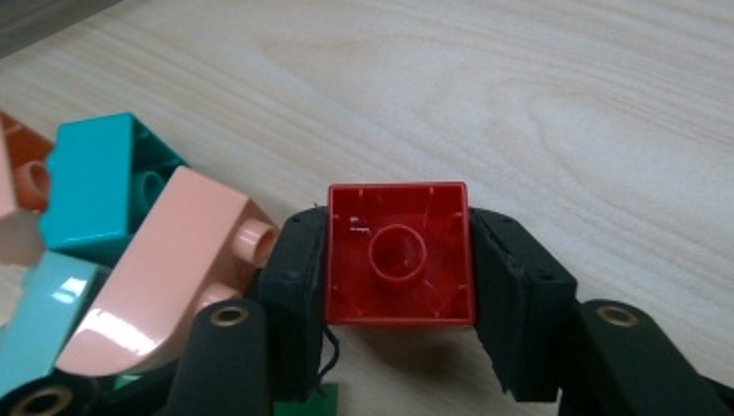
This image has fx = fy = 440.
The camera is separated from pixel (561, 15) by 0.14 m.
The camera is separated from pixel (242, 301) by 0.07 m.
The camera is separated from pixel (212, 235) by 0.09 m.
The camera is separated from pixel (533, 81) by 0.13 m.
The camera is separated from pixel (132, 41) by 0.15 m.
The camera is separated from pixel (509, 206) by 0.12 m.
